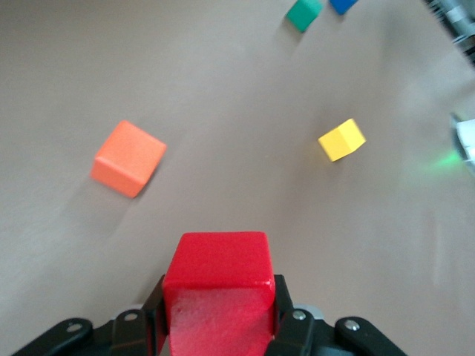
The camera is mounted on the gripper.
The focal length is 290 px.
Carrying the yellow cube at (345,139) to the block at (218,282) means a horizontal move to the left in the frame.
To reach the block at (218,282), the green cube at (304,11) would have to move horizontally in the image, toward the left.
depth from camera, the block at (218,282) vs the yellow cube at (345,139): closer
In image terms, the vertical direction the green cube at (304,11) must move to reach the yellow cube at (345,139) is down.
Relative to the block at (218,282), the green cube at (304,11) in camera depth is farther.
